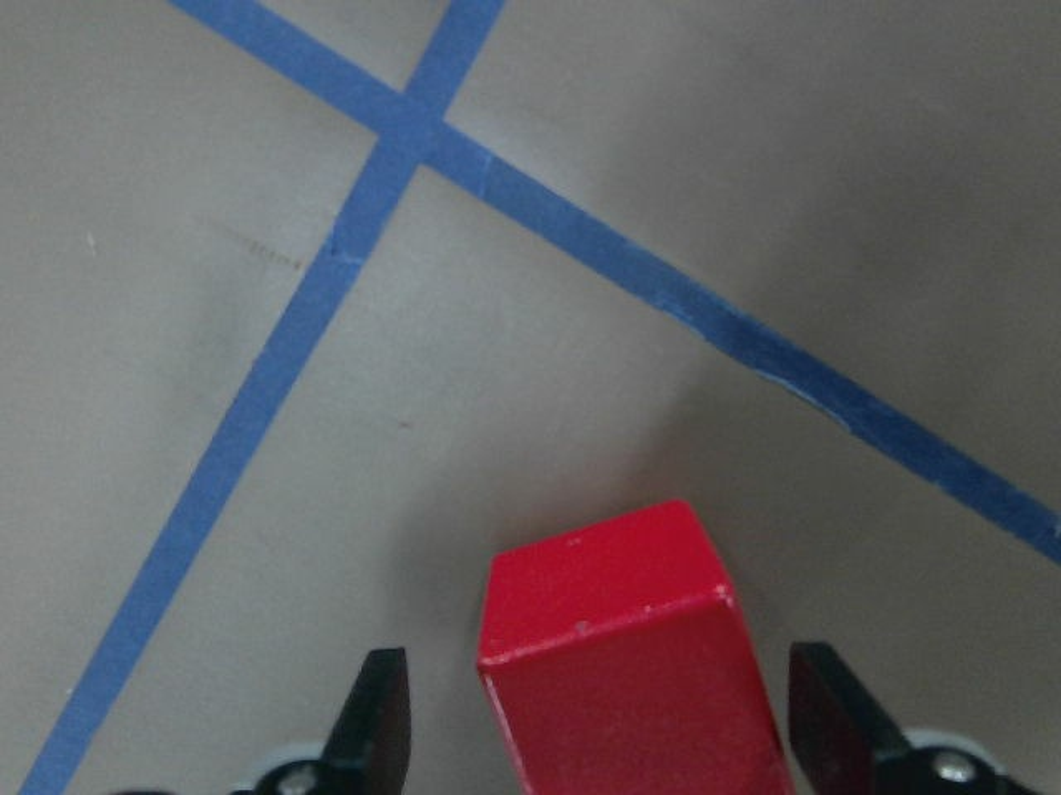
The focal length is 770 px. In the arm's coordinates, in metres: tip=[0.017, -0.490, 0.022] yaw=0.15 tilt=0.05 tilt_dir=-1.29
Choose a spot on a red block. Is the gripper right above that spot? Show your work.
Red block: at (620, 671)
Where the gripper would land: (594, 675)
Error right in the image ≈ 0.004 m
Error up in the image ≈ 0.012 m
Image right, in the arm's axes = (cos(yaw), sin(yaw)) = (cos(0.15), sin(0.15)) = (0.989, 0.149)
Image up, in the arm's axes = (-sin(yaw), cos(yaw)) = (-0.149, 0.989)
Move = error right × image right + error up × image up = 0.004 × (0.989, 0.149) + 0.012 × (-0.149, 0.989) = (0.002, 0.012) m
New position = tip + move = (0.017, -0.490) + (0.002, 0.012) = (0.019, -0.478) m
Length of the move = √(0.002² + 0.012²) = 0.012 m
Lined up (within 0.02 m)? 0.012 < 0.02, so yes
